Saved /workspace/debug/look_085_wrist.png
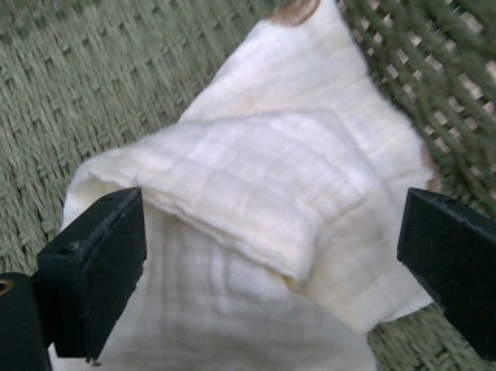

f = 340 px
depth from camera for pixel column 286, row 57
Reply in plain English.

That's 15.0 cm.

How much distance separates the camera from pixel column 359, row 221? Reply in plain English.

Somewhere near 11.9 cm.

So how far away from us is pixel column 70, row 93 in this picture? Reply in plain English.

It's 16.7 cm away.

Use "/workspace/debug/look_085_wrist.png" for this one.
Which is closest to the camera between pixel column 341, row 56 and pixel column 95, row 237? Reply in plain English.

Pixel column 95, row 237 is the nearer one.

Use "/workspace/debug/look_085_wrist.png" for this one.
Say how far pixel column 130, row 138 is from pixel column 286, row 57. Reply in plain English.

roughly 8.1 cm

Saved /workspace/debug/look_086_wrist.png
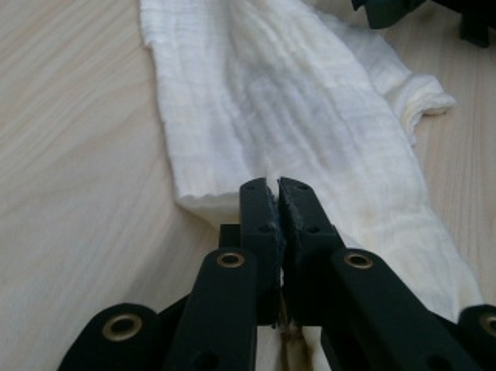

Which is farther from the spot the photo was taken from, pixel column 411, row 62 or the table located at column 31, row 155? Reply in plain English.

Farther: pixel column 411, row 62

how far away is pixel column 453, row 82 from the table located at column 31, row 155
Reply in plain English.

About 25.1 cm apart.

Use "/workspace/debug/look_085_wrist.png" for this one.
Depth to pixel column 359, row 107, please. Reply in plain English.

15.0 cm or so.

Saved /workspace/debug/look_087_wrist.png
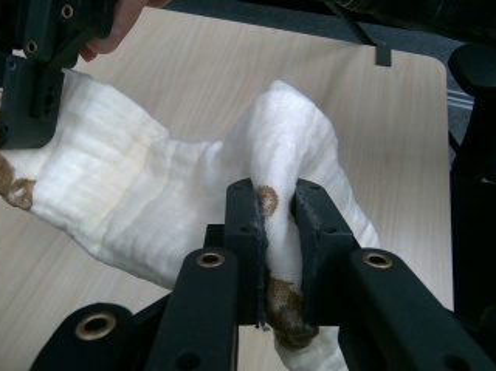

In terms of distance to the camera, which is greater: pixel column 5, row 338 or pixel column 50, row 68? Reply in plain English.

I'd go with pixel column 5, row 338.

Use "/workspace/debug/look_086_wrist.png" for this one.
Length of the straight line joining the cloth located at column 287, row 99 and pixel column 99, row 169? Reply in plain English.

I'd say 8.5 cm.

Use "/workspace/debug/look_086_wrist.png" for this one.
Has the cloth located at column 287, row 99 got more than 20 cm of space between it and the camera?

No.

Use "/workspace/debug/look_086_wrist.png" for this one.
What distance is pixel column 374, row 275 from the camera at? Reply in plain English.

Its depth is about 6.7 cm.

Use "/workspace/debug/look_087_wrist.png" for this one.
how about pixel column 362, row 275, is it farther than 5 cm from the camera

Yes.

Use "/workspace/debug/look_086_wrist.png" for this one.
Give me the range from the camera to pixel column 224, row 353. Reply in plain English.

Estimated at 4.9 cm.

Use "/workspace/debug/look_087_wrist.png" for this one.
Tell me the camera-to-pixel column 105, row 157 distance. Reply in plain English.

Approximately 15.8 cm.

